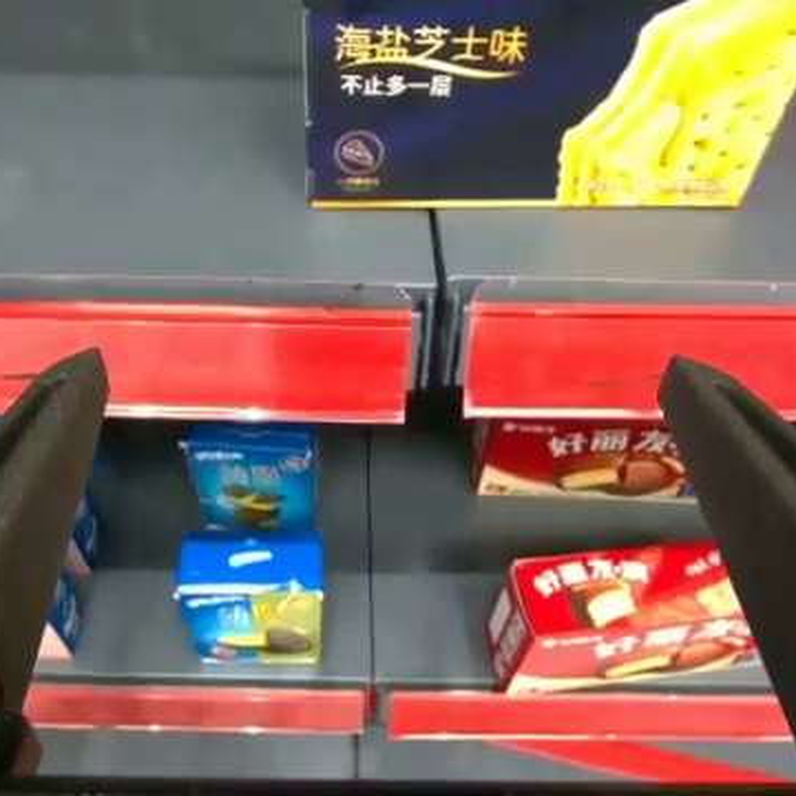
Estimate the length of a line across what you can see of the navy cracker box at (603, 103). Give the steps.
Actual size ≈ 15.7 cm
Opposite edges: (308, 103), (786, 103)
Apparent size = 786 - 308 = 478 px
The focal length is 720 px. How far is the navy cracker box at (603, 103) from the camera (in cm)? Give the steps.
Distance from the camera = focal length · actual size / apparent size = 720 · 15.7 / 478 = 23.6 cm
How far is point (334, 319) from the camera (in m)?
0.243
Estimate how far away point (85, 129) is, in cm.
30.9
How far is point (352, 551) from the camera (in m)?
0.624
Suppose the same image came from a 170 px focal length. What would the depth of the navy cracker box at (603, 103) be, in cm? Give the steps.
Distance from the camera = focal length · actual size / apparent size = 170 · 15.7 / 478 = 5.6 cm
